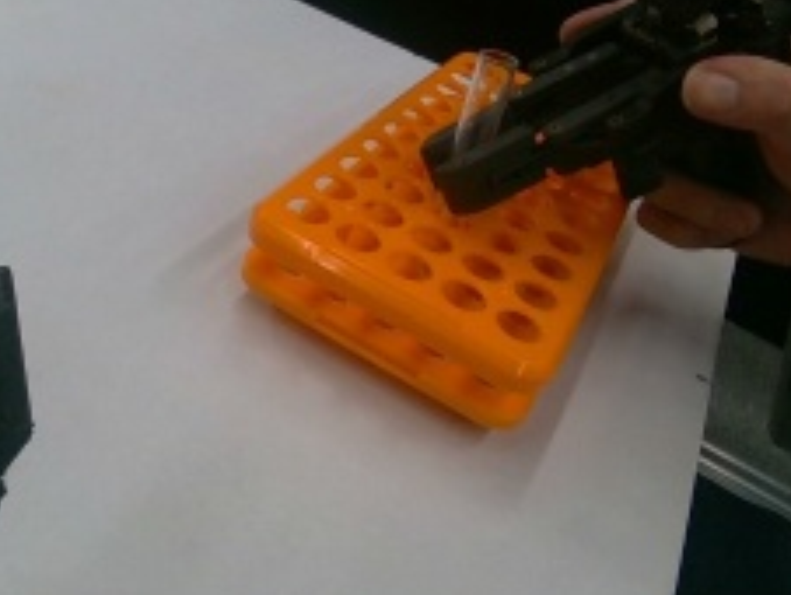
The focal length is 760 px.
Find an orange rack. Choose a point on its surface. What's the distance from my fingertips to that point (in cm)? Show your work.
Where the fingertips would meet: at (386, 323), depth ≈ 11.2 cm
Orange rack: at (449, 295), depth ≈ 28.0 cm
Ahead = object depth − fingertip depth = 28.0 − 11.2 = 16.8 cm
Right of the fingertips ≈ 3.9 cm
Down from the fingertips ≈ 0.0 cm
Distance = √(ahead² + right² + down²) = √(16.8² + 3.9² + 0.0²) = 17.2 cm
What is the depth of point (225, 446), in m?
0.259
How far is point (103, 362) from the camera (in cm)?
27.3
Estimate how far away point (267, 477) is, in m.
0.253
